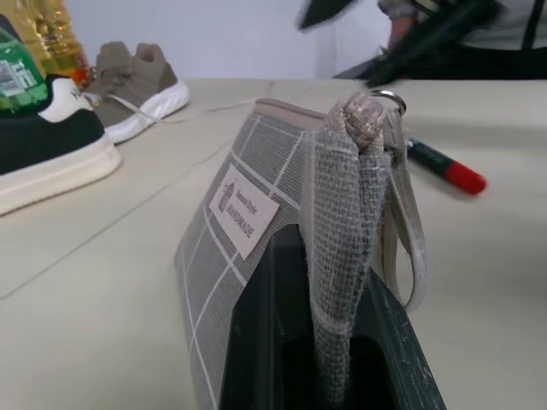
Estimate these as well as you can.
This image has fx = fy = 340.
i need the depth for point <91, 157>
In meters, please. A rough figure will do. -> Approx. 0.37 m.
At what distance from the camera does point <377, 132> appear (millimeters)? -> Approx. 69 mm.
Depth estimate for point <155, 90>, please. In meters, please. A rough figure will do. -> Approx. 0.53 m.
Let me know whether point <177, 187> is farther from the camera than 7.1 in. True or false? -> True.
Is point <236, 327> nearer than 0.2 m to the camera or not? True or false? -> True.
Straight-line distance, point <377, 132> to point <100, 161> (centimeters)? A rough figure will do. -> Approx. 37 cm.
